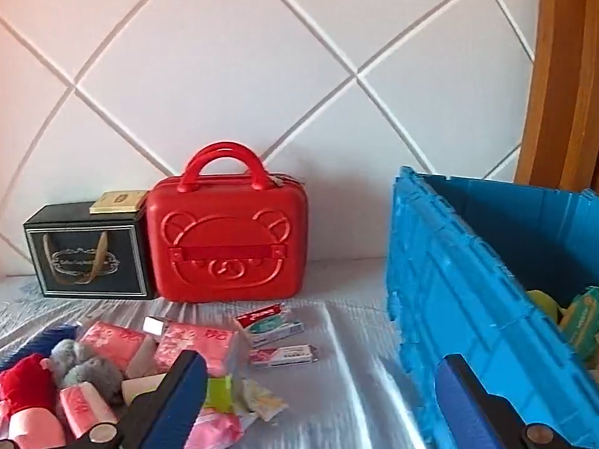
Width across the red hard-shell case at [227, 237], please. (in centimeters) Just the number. 28.6
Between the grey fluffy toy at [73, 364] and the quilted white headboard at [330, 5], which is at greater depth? quilted white headboard
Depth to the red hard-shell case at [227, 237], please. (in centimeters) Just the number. 64.6
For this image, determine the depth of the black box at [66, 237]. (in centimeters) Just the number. 62.6
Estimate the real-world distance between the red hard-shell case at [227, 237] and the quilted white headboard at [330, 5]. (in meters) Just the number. 0.504
